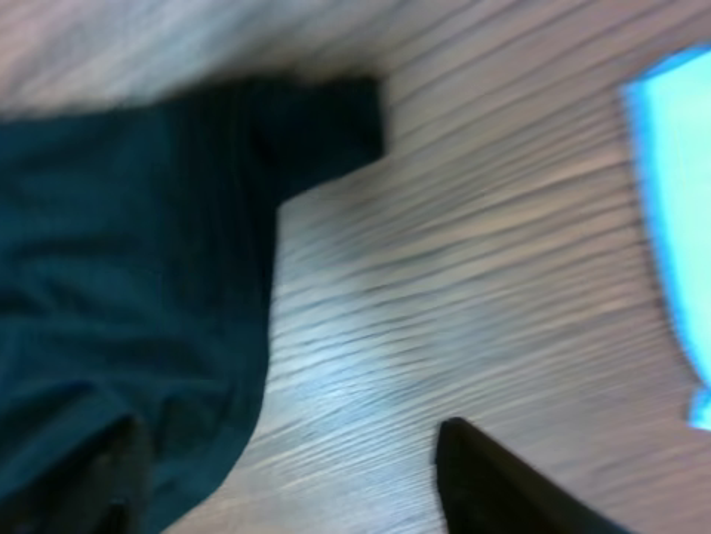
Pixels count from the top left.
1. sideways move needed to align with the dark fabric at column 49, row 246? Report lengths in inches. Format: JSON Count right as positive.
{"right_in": -3.9}
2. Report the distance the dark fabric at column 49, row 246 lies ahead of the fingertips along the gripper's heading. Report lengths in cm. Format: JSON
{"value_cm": 10.7}
